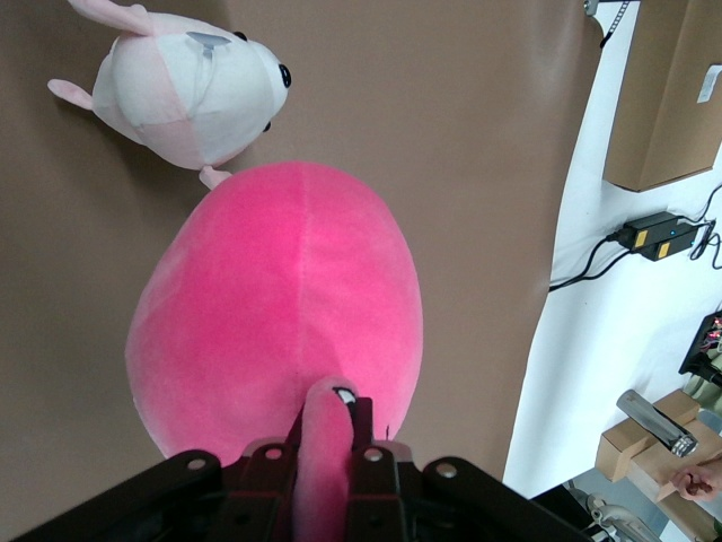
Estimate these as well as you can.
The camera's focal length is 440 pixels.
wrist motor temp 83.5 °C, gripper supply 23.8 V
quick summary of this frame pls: A black gripper is at a big pink plush toy on a brown surface, with a smaller white and pink plush nearby and a white surface with cardboard boxes, power adapters and other items on the right.
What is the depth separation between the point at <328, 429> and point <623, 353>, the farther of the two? roughly 34.8 inches
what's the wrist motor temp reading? The wrist motor temperature reads 83.5 °C.
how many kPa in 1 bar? 1 bar is 100 kPa.
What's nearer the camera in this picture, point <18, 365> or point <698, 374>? point <18, 365>
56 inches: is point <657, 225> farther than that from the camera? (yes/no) no
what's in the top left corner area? A white and pink plush toy
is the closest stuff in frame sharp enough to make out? Yes, the gripper and the object by it are reasonably sharp, though the image is a bit soft overall.
